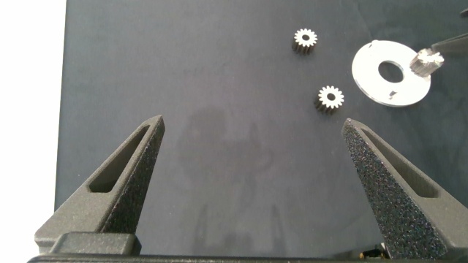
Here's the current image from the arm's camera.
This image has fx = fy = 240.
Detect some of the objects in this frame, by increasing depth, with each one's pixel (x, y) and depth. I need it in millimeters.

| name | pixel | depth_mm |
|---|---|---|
| small metal gear | [426, 61] | 406 |
| small metal gear | [329, 98] | 406 |
| small metal gear | [304, 42] | 433 |

